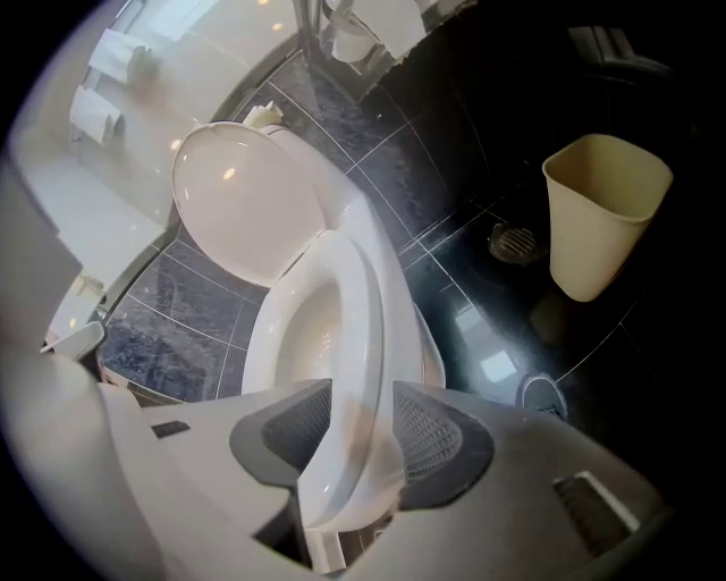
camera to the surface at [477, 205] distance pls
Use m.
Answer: 0.603 metres
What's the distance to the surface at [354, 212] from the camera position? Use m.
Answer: 0.375 metres
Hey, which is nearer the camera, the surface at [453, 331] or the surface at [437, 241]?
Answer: The surface at [453, 331]
